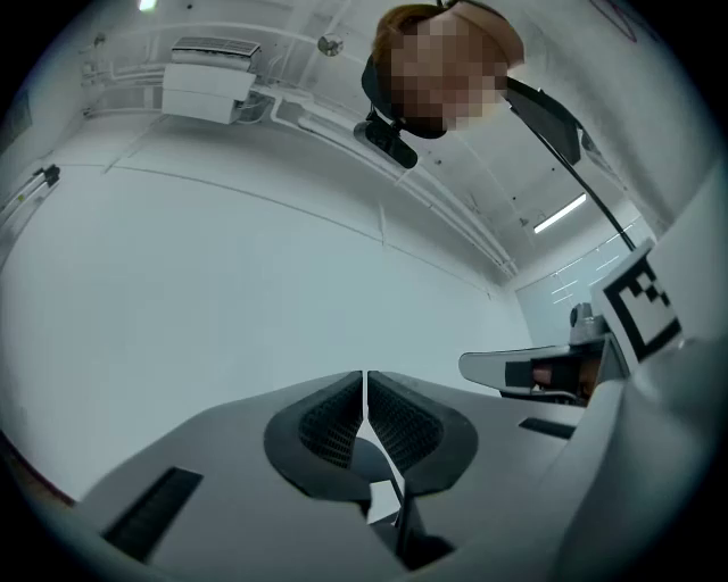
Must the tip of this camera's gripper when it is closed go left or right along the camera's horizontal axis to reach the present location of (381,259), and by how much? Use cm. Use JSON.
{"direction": "right", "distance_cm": 13.6}

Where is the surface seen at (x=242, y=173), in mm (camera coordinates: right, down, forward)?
(-945, -898, 1011)

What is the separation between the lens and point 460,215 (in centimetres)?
210.3

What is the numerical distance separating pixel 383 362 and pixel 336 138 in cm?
187.5

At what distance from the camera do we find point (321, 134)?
1.18 meters

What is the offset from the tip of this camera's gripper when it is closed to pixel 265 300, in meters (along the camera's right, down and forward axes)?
(-0.532, 0.008, 0.721)

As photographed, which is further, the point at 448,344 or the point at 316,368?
the point at 448,344

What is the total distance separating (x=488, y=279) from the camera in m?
3.17

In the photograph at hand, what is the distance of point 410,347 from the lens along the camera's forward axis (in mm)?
1260

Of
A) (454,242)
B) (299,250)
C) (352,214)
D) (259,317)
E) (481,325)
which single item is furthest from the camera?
(454,242)

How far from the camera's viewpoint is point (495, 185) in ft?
8.35

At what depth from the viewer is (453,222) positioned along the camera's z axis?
82.98 inches

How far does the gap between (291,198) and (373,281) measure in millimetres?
916

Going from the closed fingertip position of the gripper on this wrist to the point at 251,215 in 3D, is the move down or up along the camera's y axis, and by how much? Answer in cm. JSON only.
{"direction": "up", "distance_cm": 53.5}

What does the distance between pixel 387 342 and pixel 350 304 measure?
37.4 centimetres

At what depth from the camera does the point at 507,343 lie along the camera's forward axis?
2.62 m

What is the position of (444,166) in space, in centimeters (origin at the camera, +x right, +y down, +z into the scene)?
(135.0, -209.7, 241.0)

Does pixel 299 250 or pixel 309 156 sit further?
pixel 309 156

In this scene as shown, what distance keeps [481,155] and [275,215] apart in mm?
3255

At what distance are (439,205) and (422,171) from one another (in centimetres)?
51.2

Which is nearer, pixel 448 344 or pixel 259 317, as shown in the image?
pixel 259 317

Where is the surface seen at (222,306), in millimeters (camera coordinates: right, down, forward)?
(-697, 85, 696)

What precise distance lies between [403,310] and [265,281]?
1.02 metres

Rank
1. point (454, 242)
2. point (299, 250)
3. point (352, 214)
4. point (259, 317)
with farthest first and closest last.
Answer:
point (454, 242) → point (352, 214) → point (299, 250) → point (259, 317)

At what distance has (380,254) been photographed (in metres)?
1.49

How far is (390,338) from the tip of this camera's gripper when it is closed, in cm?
113.9

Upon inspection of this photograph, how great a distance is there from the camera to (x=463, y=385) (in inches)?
57.04
